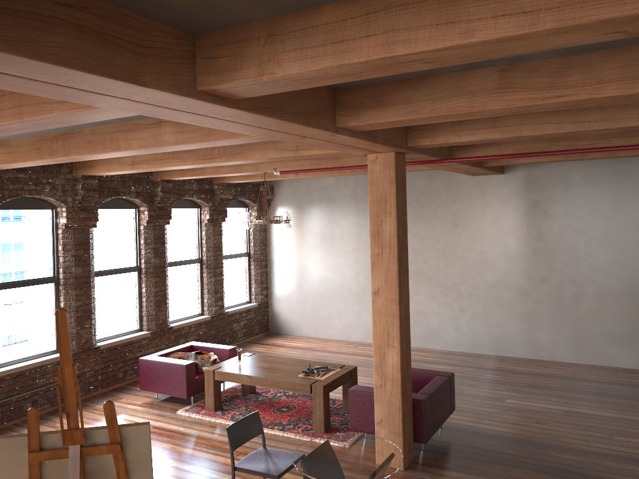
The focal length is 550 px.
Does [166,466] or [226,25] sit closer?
[226,25]

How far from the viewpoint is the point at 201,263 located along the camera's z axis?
10.2m

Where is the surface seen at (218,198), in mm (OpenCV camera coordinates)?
(-1850, -293, 10149)

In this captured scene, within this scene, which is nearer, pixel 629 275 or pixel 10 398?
pixel 10 398

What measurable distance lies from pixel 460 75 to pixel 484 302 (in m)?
6.75

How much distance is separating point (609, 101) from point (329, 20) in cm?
193

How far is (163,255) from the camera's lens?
9150 mm

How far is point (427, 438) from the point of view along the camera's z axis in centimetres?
560

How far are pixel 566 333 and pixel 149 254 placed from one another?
22.4 ft

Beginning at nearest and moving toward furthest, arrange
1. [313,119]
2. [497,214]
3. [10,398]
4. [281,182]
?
[313,119]
[10,398]
[497,214]
[281,182]

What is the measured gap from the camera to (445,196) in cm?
984

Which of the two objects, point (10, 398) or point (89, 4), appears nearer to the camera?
point (89, 4)

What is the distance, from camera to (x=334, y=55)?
7.62 feet

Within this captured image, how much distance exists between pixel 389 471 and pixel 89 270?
232 inches

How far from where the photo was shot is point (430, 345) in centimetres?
1002

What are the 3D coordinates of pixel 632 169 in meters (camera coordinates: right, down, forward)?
(4.76, -0.68, 8.42)

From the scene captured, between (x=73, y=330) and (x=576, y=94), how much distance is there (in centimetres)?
702

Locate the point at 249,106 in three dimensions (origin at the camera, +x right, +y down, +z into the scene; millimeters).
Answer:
(-391, -596, 3079)

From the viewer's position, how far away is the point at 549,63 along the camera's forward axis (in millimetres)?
3272

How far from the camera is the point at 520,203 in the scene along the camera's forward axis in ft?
30.3

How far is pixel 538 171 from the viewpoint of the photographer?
9069mm

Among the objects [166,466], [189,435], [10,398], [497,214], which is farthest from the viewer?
[497,214]

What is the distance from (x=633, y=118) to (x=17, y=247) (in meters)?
7.09
